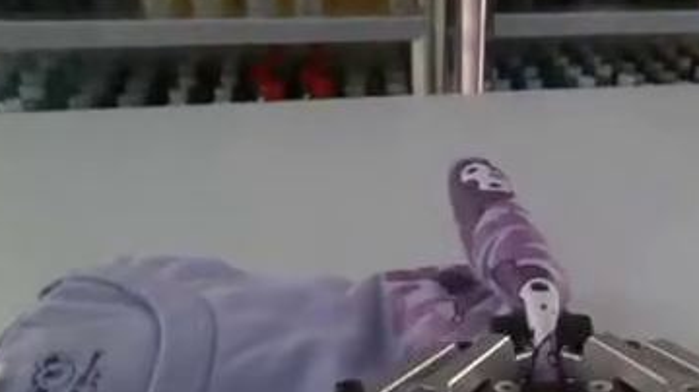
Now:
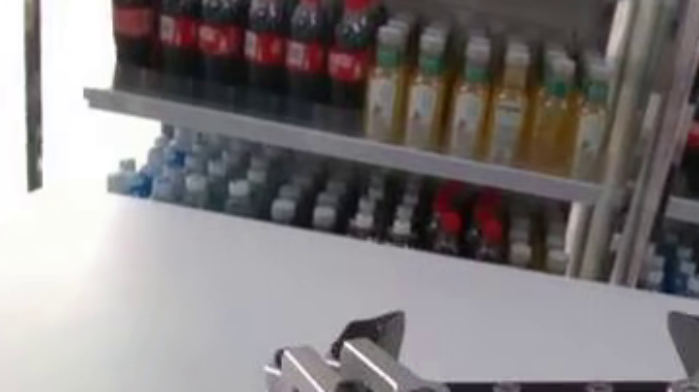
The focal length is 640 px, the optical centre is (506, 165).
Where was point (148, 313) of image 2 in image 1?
out of view
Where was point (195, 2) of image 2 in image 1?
out of view
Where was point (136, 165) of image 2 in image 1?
out of view
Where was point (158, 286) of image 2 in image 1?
out of view
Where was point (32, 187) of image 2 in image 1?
out of view
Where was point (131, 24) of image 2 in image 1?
out of view
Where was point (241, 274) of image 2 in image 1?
out of view
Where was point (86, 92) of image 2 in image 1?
out of view
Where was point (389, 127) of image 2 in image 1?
out of view
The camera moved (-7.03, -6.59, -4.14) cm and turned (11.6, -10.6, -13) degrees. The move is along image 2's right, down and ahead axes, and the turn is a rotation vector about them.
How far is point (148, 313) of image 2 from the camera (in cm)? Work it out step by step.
In image 1: out of view, so can't triangulate
Estimated depth ~ 42.4 cm
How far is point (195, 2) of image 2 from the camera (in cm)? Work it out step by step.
In image 1: out of view, so can't triangulate
Estimated depth ~ 104.6 cm
